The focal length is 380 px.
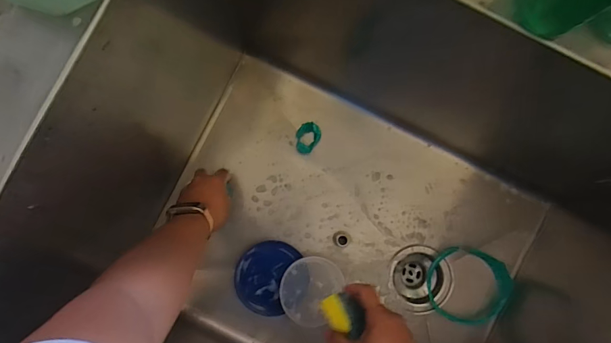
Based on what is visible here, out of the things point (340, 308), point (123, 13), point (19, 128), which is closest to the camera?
point (19, 128)

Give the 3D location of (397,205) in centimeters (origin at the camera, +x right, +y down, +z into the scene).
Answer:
(16.2, 6.0, 66.3)

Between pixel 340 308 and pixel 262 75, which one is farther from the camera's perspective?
pixel 262 75

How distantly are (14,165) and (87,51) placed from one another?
0.327 ft

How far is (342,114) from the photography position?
670 millimetres

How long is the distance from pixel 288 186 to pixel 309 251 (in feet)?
0.39

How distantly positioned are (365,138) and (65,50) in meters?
0.48

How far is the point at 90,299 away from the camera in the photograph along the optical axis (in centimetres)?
28.3

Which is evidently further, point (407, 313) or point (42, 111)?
point (407, 313)

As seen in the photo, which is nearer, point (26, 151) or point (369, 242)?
point (26, 151)

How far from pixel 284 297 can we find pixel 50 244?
347 millimetres

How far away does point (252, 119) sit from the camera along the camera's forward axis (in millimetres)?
660

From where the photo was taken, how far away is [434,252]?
66.3 centimetres

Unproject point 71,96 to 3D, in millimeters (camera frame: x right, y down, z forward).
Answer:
(-185, -59, 298)

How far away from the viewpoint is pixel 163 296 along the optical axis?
32.3 cm

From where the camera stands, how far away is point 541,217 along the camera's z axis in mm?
657

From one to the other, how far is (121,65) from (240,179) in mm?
333

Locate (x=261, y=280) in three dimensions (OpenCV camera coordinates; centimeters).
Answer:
(-7.6, 18.7, 64.5)

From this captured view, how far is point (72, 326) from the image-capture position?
0.26 m

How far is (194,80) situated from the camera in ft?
2.41

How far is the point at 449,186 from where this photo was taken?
26.25 inches

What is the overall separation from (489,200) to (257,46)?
1.684ft

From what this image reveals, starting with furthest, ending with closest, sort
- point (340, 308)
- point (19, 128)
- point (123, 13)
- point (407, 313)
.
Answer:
1. point (407, 313)
2. point (340, 308)
3. point (123, 13)
4. point (19, 128)
